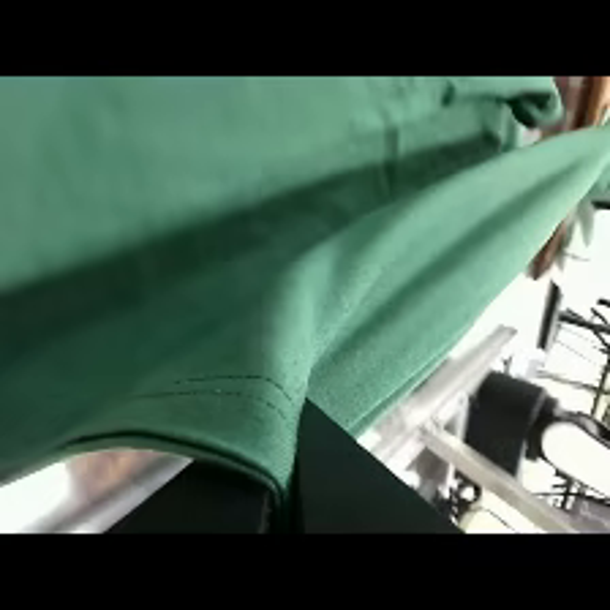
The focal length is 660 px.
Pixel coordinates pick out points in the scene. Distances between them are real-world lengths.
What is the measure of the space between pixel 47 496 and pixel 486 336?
2.171 feet

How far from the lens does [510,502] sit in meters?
0.576

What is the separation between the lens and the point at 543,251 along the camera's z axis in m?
0.930

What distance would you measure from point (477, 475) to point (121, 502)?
374 mm

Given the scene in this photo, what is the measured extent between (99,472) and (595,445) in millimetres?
572

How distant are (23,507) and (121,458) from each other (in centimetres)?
5.7

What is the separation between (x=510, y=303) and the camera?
0.892 m

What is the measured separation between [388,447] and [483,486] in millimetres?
93

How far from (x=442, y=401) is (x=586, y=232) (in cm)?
38.8

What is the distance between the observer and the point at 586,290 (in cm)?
96.0

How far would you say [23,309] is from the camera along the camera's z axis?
248 mm

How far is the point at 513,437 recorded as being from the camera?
0.760 m

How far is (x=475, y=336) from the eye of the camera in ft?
2.632

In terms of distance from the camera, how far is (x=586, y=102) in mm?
853

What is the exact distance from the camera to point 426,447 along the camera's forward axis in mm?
695

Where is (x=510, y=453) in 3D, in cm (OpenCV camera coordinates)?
(26.5, 16.1, 76.5)

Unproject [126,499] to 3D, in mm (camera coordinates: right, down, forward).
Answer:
(-82, 96, 342)

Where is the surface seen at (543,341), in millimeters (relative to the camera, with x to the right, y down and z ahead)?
(470, 47, 1187)
